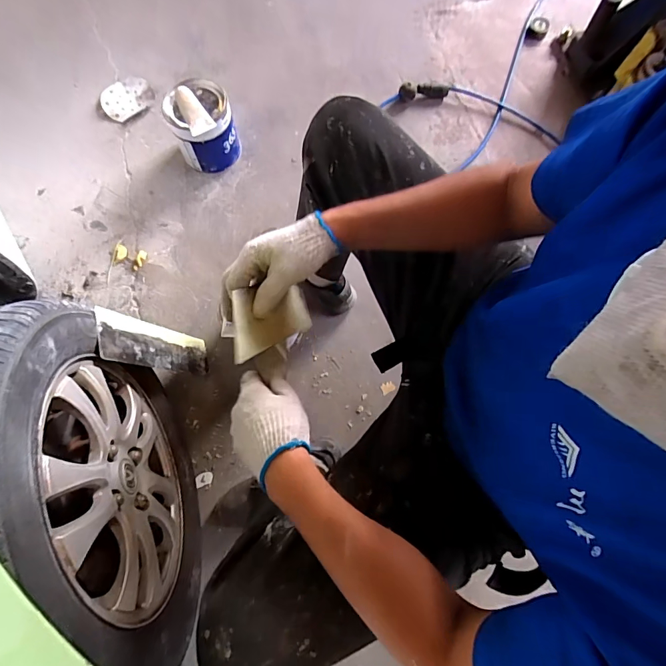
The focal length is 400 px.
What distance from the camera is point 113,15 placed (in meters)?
1.138

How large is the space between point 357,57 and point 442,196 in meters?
0.964

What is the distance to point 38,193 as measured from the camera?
1001mm

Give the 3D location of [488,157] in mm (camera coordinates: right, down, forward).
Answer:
(427, -482, 1087)

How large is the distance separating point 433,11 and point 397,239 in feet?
3.986

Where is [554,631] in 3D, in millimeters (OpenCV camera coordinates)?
(139, 187, 249)

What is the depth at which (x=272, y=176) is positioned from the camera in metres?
1.027

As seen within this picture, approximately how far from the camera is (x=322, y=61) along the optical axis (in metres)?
1.130

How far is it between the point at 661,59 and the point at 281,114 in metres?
0.954

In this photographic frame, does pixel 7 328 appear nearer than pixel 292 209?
Yes

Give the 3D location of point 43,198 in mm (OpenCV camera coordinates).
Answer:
(-730, -339, 1001)

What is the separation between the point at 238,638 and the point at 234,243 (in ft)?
2.603

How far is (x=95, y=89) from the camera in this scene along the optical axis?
43.40 inches

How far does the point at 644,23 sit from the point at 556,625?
1437mm

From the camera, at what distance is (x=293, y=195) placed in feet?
3.309

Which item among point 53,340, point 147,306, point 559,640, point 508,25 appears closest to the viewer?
point 559,640

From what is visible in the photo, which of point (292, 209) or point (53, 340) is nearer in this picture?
point (53, 340)

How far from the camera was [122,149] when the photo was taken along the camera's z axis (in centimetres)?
103.7

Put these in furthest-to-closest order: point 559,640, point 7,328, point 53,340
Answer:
point 53,340 > point 7,328 > point 559,640

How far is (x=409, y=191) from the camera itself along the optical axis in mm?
443

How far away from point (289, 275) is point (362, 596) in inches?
11.96

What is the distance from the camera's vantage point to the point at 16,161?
1.030 meters

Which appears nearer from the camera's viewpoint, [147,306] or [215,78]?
[147,306]
